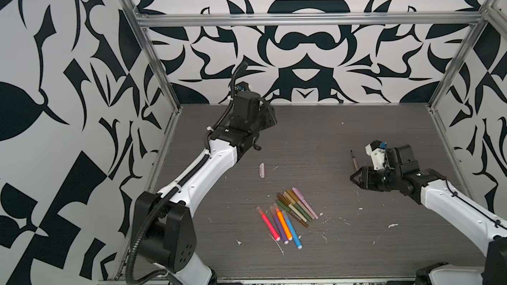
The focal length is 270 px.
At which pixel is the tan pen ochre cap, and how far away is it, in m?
(287, 190), 0.955 m
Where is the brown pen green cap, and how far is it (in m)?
(285, 208), 0.915 m
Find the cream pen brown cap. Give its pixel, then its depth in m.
(279, 195), 0.943 m
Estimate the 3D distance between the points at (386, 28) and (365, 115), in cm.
38.5
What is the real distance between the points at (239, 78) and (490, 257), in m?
1.011
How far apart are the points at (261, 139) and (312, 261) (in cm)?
40.0
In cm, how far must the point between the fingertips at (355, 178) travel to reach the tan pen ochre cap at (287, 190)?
23.9
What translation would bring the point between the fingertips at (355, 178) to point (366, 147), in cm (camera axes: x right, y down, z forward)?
2.9, -10.2, -3.3
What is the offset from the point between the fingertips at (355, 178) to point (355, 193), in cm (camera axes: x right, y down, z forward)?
2.2, 6.7, 8.8
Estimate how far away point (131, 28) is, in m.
0.955
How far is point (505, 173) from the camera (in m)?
0.859
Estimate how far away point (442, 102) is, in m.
1.224
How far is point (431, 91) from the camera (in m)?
1.227
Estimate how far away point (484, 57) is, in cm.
98.2
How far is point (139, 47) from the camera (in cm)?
101.0
